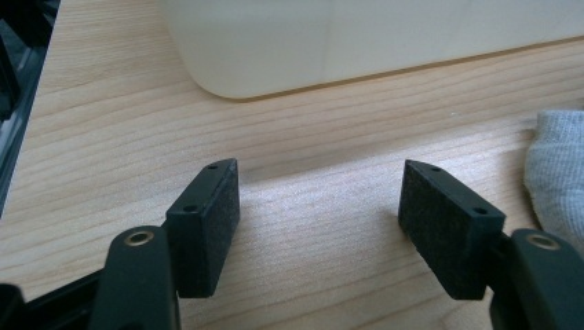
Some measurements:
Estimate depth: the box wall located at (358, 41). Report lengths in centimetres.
11.8 cm

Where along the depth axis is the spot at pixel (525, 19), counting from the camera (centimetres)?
13.1 cm

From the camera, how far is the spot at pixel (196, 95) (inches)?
5.3 in

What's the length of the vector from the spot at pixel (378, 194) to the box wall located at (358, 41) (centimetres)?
6.0 cm

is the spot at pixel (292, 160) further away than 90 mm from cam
Yes

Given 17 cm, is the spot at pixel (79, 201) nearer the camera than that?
Yes

